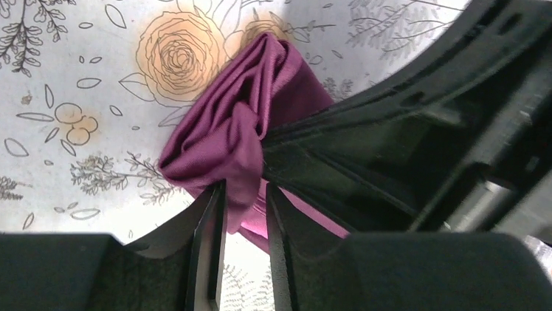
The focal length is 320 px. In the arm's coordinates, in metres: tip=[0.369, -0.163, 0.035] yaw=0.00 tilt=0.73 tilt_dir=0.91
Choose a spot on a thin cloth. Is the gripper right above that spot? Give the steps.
Thin cloth: pixel (266, 93)
Where the gripper would land: (244, 185)
Error right in the picture ≈ 0.011 m
Error up in the picture ≈ 0.042 m
Picture right, in the arm's axes = (cos(yaw), sin(yaw)) = (cos(0.00), sin(0.00)) = (1.000, 0.000)
Picture up, in the arm's axes = (-sin(yaw), cos(yaw)) = (0.000, 1.000)
Move = error right * picture right + error up * picture up = 0.011 * (1.000, 0.000) + 0.042 * (0.000, 1.000) = (0.011, 0.042) m
Goal = tip + move = (0.369, -0.163) + (0.011, 0.042) = (0.380, -0.121) m
Distance to move = sqrt(0.011^2 + 0.042^2) = 0.043 m
Lined up (within 0.02 m)? 0.043 >= 0.02, so no
